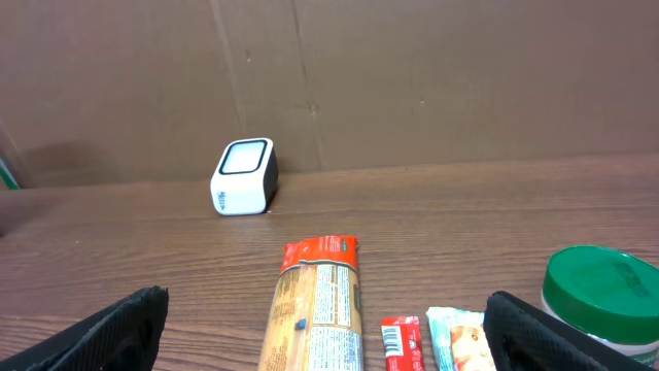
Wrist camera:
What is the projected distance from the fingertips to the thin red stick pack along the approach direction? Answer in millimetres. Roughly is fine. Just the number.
138
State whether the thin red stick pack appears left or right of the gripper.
right
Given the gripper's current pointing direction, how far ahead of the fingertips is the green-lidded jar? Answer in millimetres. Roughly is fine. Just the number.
93
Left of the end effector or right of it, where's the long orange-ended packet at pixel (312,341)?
left
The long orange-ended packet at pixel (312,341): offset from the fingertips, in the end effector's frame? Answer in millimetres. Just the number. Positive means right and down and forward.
-12, 151, 116
